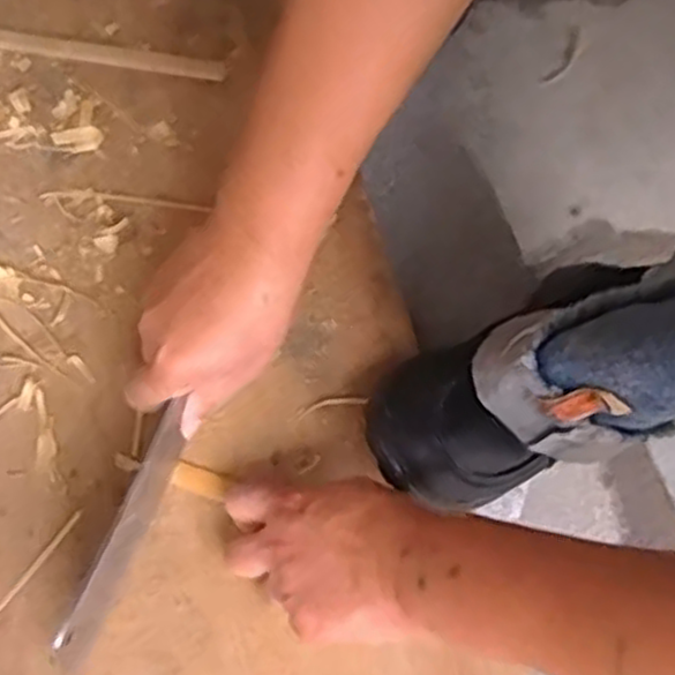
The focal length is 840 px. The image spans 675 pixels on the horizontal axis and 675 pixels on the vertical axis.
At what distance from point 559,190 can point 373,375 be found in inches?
11.45

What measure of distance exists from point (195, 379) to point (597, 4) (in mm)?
551

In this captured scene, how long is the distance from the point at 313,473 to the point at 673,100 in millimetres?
485

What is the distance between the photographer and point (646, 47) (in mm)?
774

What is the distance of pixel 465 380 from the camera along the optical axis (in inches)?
18.99

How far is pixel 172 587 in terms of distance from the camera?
48.4cm

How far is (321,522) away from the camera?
430 mm

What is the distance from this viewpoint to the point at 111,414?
1.670 ft

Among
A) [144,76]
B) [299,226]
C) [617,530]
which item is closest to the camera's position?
[299,226]

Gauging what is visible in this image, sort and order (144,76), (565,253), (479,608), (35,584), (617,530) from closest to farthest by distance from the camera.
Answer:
(479,608), (35,584), (144,76), (617,530), (565,253)

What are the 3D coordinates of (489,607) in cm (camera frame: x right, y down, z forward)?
(6.3, 11.3, 35.0)

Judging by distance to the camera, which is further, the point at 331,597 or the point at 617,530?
the point at 617,530

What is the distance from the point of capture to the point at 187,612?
480mm

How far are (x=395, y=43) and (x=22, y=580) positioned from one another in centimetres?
35.6

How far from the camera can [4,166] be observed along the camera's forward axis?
547 mm

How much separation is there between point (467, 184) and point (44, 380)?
1.036 ft

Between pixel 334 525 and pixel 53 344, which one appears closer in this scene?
pixel 334 525

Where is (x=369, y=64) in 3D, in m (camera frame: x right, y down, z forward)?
(0.013, -0.118, 0.377)

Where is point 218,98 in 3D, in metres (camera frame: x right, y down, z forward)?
(-0.080, -0.159, 0.570)

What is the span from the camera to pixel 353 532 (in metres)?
0.42

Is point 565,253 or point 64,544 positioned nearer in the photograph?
point 64,544

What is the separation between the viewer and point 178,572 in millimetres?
487

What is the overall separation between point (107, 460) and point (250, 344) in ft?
0.47
